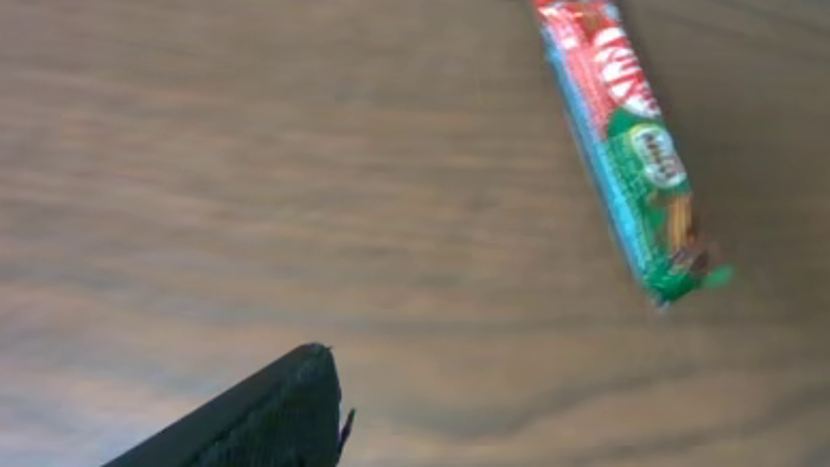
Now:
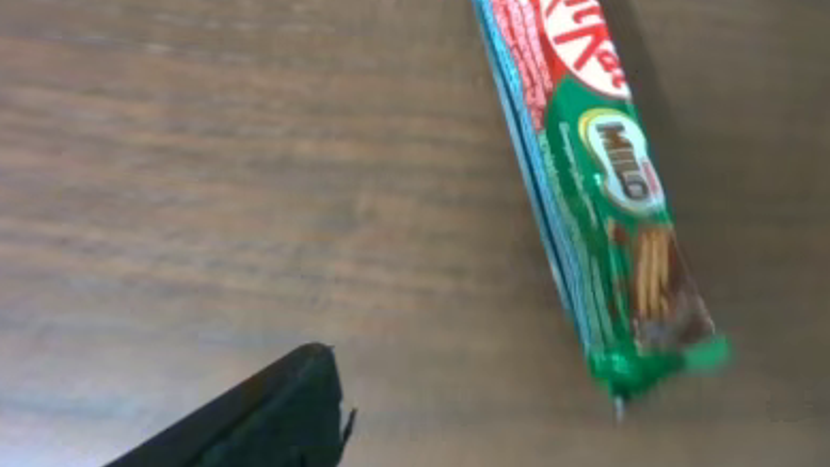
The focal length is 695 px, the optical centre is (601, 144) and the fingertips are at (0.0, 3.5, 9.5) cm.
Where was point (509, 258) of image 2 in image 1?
[585, 224]
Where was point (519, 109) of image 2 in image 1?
[588, 129]
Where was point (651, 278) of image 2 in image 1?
[679, 227]
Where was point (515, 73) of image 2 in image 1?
[584, 106]
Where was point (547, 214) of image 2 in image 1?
[608, 194]
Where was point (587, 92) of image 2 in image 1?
[632, 115]
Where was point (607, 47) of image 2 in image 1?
[644, 86]
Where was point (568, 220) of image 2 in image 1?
[623, 196]
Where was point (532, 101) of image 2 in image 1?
[596, 123]
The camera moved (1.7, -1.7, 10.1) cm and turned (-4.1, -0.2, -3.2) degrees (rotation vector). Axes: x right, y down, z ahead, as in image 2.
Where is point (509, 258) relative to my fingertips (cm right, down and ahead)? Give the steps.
In image 1: (585, 224)
Lens distortion: small
Corrected for the turn = (585, 224) rotated by (4.1, 0.2, 3.2) degrees = (584, 173)
Shift in y = 173 - 258 = -85 px
Pixels from centre = 173 - 144 = 29 px
Depth = (focal length * move down - pixels from centre * move ahead) / shift = (695 * (-1.7) - 29 * 10.1) / (-85) = (-1181.5 - 292.9) / (-85) = -1474.4 / (-85) = 17.3 cm
Right of the camera = (x - centre x) * depth / focal length = (509 - 601) * 17.3 / 695 = -2.3 cm
Down from the camera = (y - centre y) * depth / focal length = (258 - 144) * 17.3 / 695 = 2.8 cm
From the fingertips = (right, down, depth) - fingertips = (-2.3, 2.8, 17.3) - (0.0, 3.5, 9.5) = (-2.3, -0.7, 7.8) cm
Between the fingers? no
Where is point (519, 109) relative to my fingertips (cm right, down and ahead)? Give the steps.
In image 1: (588, 129)
Lens distortion: small
Corrected for the turn = (588, 129) rotated by (4.1, 0.2, 3.2) degrees = (593, 78)
Shift in x = 593 - 519 = 74 px
Pixels from centre = 593 - 601 = -8 px
Depth = (focal length * move right - pixels from centre * move ahead) / shift = (695 * 1.7 - (-8) * 10.1) / 74 = (1181.5 - (-80.8)) / 74 = 1262.3 / 74 = 17.1 cm
Right of the camera = (x - centre x) * depth / focal length = (519 - 601) * 17.1 / 695 = -2.0 cm
Down from the camera = (y - centre y) * depth / focal length = (109 - 144) * 17.1 / 695 = -0.9 cm
From the fingertips = (right, down, depth) - fingertips = (-2.0, -0.9, 17.1) - (0.0, 3.5, 9.5) = (-2.0, -4.4, 7.6) cm
Between the fingers? no
